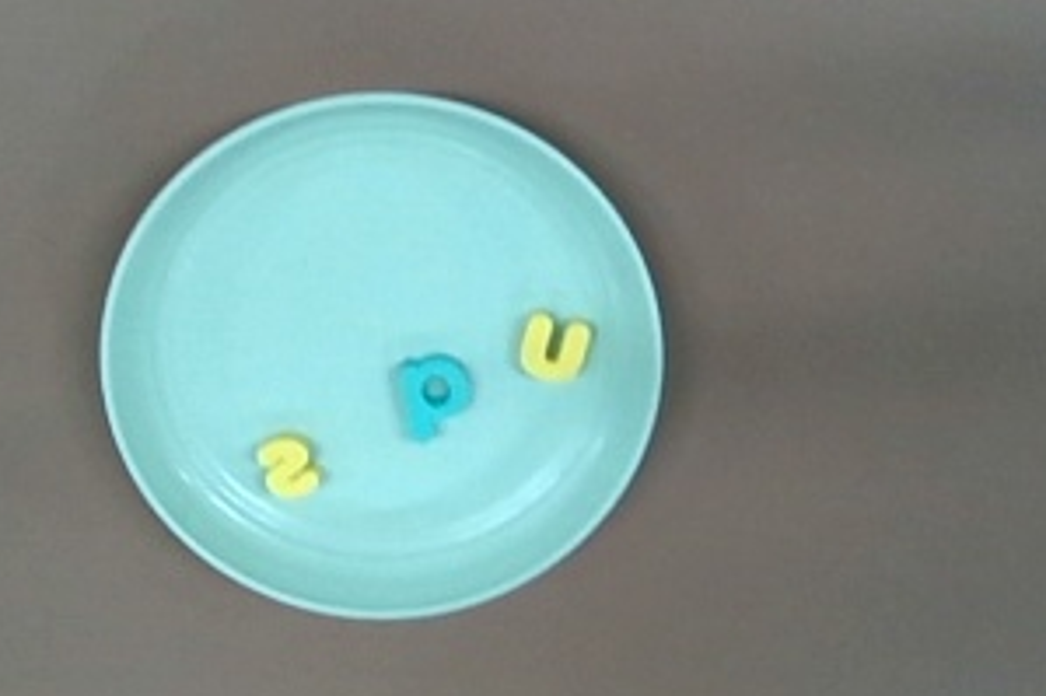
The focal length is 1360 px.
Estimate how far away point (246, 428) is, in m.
0.51
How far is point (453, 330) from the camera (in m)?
0.50
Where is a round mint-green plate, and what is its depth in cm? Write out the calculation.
Pixel: (351, 239)
Opposite edges: (103, 356), (662, 356)
Size in the image = 662 - 103 = 559 px
True size ≈ 19.8 cm
Distance = focal length × true size / size in the image = 1360 × 19.8 / 559 = 48.2 cm
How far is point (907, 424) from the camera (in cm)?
51.8
